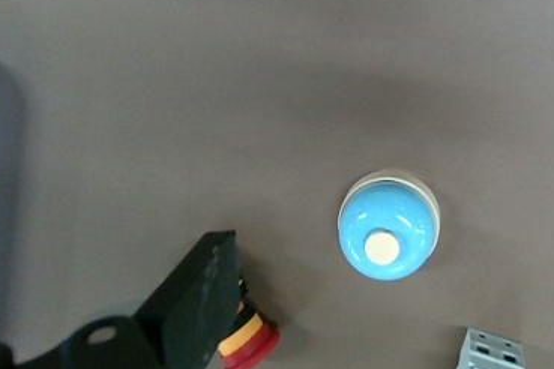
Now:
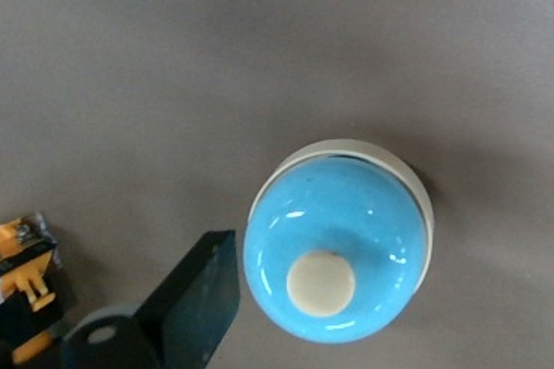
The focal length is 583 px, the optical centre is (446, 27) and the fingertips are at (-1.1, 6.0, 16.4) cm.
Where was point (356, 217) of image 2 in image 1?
[394, 213]
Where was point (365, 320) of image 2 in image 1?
[408, 263]
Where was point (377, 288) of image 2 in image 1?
[411, 247]
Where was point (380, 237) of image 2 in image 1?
[409, 222]
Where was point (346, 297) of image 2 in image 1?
[395, 253]
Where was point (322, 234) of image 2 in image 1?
[378, 225]
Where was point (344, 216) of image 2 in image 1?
[388, 214]
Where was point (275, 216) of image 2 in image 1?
[353, 218]
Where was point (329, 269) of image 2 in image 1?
[384, 239]
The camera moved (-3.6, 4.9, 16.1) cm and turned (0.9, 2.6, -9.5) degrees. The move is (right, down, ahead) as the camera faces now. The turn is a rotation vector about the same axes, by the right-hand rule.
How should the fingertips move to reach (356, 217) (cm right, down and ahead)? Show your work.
In image 1: (394, 213)
Lens distortion: small
Corrected for the turn = (394, 213) rotated by (-0.9, -2.6, 9.5) degrees = (336, 211)
Disparity in x = 336 - 356 = -20 px
Pixels from centre = 336 - 446 = -110 px
Depth = (focal length * move right - pixels from centre * move ahead) / disparity = (583 * (-3.6) - (-110) * 16.1) / (-20) = (-2098.8 - (-1771)) / (-20) = -327.8 / (-20) = 16.4 cm
Right of the camera = (x - centre x) * depth / focal length = (356 - 446) * 16.4 / 583 = -2.5 cm
Down from the camera = (y - centre y) * depth / focal length = (217 - 27) * 16.4 / 583 = 5.3 cm
From the fingertips = (right, down, depth) - fingertips = (-2.5, 5.3, 16.4) - (-1.1, 6.0, 16.4) = (-1.4, -0.7, 0.0) cm
If I closed now, would that point be between the fingertips? yes
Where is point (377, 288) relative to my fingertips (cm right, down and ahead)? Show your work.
In image 1: (411, 247)
Lens distortion: small
Corrected for the turn = (411, 247) rotated by (-0.9, -2.6, 9.5) degrees = (347, 248)
Disparity in y = 248 - 288 = -40 px
Pixels from centre = 248 - 27 = 221 px
Depth = (focal length * move down - pixels from centre * move ahead) / disparity = (583 * 4.9 - 221 * 16.1) / (-40) = (2856.7 - 3558.1) / (-40) = -701.4 / (-40) = 17.5 cm
Right of the camera = (x - centre x) * depth / focal length = (377 - 446) * 17.5 / 583 = -2.1 cm
Down from the camera = (y - centre y) * depth / focal length = (288 - 27) * 17.5 / 583 = 7.8 cm
From the fingertips = (right, down, depth) - fingertips = (-2.1, 7.8, 17.5) - (-1.1, 6.0, 16.4) = (-1.0, 1.8, 1.1) cm
If I closed now, would that point be between the fingertips? no
